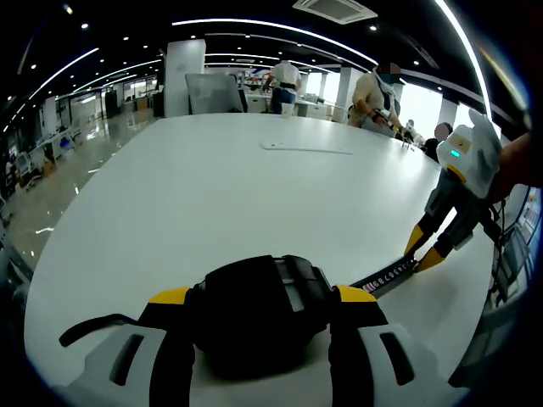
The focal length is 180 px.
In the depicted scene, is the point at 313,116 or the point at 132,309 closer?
the point at 132,309

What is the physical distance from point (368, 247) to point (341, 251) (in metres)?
0.05

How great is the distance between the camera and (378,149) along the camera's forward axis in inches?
27.45

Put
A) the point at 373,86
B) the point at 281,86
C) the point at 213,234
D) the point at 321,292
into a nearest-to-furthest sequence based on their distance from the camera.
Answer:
the point at 321,292
the point at 213,234
the point at 373,86
the point at 281,86

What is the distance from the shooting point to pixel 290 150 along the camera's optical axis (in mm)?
473

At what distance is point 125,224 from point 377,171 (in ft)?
1.97

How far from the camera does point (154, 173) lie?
12.21 inches

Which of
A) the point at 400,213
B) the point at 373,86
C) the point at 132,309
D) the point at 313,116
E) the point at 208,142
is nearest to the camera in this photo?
the point at 132,309

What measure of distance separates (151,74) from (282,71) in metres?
3.87

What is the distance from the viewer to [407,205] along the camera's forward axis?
324 mm

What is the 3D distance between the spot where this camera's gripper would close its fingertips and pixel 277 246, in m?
0.09

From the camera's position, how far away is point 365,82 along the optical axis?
3.322ft

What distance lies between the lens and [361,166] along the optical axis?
1.510 feet

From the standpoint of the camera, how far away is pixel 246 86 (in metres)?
4.26

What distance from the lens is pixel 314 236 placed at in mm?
224

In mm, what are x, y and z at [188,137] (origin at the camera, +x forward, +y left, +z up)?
(499, 249, 221)

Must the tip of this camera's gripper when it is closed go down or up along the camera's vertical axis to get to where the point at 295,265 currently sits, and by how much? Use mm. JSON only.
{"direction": "up", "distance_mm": 31}

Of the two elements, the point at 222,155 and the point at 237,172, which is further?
the point at 222,155

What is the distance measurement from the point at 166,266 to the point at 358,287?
20.1cm

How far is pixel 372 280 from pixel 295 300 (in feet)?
0.47

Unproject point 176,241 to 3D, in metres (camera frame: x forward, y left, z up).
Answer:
(0.191, 0.107, -0.040)

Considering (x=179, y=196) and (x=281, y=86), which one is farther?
(x=281, y=86)

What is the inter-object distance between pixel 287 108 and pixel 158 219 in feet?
2.81

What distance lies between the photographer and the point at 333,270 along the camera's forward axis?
184mm

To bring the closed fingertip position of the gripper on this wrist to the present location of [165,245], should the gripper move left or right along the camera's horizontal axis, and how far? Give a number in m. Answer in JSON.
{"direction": "left", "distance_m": 0.122}

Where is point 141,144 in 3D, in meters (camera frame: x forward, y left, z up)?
(0.450, 0.408, 0.204)

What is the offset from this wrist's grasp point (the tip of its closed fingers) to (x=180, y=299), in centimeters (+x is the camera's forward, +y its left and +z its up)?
(-3.5, 5.1, 0.8)
